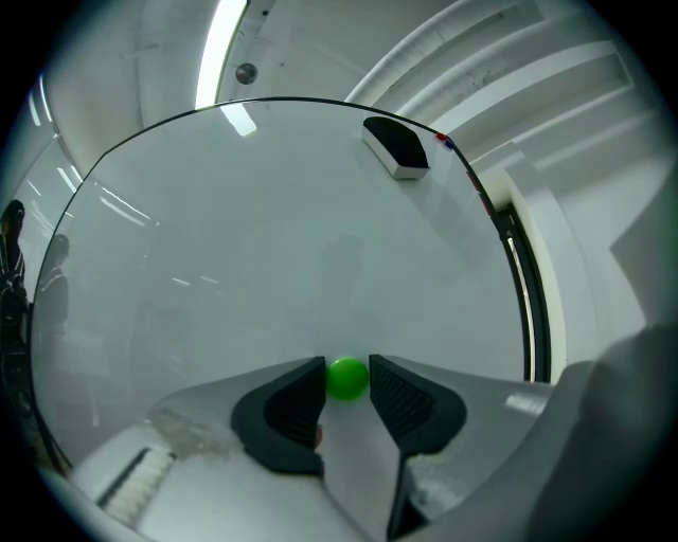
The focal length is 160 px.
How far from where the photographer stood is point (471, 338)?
0.426 feet

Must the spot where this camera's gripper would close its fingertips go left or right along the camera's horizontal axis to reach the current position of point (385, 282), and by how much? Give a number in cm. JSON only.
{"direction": "right", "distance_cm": 2.8}

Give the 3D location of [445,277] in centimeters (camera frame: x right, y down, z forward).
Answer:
(10.4, 0.5, 14.5)

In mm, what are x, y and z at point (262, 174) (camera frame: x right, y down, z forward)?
(-85, -106, 144)

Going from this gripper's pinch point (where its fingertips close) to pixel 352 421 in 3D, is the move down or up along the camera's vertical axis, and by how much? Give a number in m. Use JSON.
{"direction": "down", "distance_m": 0.055}

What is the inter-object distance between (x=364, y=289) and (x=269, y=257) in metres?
0.079

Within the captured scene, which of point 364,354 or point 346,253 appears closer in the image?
point 364,354

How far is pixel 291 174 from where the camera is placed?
0.495 ft

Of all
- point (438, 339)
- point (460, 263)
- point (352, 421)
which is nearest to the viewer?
point (352, 421)

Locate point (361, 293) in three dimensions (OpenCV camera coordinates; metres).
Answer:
(0.015, 0.016, 0.123)

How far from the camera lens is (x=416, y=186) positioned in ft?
0.604

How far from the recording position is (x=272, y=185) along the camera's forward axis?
14.1 cm

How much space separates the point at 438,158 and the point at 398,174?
157mm

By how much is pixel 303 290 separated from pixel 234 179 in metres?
0.143

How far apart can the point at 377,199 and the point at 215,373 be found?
210 millimetres

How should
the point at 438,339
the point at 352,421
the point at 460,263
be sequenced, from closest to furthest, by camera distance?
1. the point at 352,421
2. the point at 438,339
3. the point at 460,263

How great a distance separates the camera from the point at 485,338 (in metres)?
0.133

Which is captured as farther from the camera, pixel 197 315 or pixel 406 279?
pixel 406 279

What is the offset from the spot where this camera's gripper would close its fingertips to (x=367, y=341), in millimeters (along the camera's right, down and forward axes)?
(10, -3, 2)

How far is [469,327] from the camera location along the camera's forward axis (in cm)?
13.3

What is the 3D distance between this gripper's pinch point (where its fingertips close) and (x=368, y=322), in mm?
21

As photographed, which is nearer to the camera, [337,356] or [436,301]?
[337,356]

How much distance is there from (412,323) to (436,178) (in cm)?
22.4

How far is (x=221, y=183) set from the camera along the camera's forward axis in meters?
0.132

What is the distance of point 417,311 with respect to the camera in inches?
5.03

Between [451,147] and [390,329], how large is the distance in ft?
1.440

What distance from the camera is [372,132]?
0.575 feet
